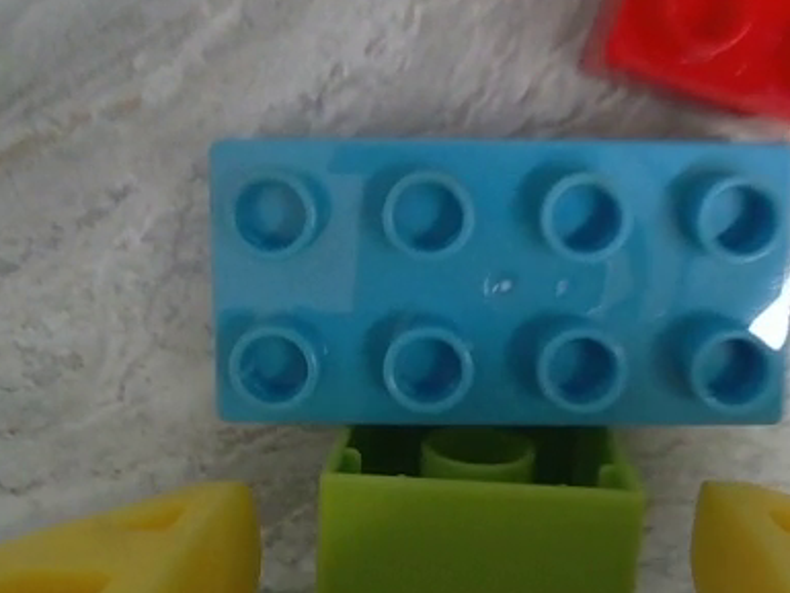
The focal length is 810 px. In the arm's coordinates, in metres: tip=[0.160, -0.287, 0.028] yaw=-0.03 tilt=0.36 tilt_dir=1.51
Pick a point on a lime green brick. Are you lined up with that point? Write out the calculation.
Lime green brick: pixel (487, 550)
Spot straight below the gripper: (474, 527)
Gap right in the image ≈ 0.001 m
Gap up in the image ≈ 0.005 m, after correcting for the viewing angle (in raw pixels, the point is below the landing spot)
Image right, in the arm's axes = (cos(yaw), sin(yaw)) = (cos(-0.03), sin(-0.03)) = (1.000, -0.030)
Image up, in the arm's axes = (-sin(yaw), cos(yaw)) = (0.030, 1.000)
Move = gap right × image right + gap up × image up = 0.001 × (1.000, -0.030) + 0.005 × (0.030, 1.000) = (0.001, 0.005) m
New position = tip + move = (0.160, -0.287) + (0.001, 0.005) = (0.161, -0.282) m
Length of the move = √(0.001² + 0.005²) = 0.005 m
Lined up (within 0.02 m)? 0.005 < 0.02, so yes
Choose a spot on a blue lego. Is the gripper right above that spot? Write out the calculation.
Blue lego: pixel (405, 284)
Spot straight below the gripper: (474, 527)
Gap right in the image ≈ -0.007 m
Gap up in the image ≈ 0.030 m
Image right, in the arm's axes = (cos(yaw), sin(yaw)) = (cos(-0.03), sin(-0.03)) = (1.000, -0.030)
Image up, in the arm's axes = (-sin(yaw), cos(yaw)) = (0.030, 1.000)
Move = gap right × image right + gap up × image up = -0.007 × (1.000, -0.030) + 0.030 × (0.030, 1.000) = (-0.006, 0.030) m
New position = tip + move = (0.160, -0.287) + (-0.006, 0.030) = (0.154, -0.257) m
Length of the move = √((-0.006)² + 0.030²) = 0.031 m
Lined up (within 0.02 m)? 0.031 ≥ 0.02, so no
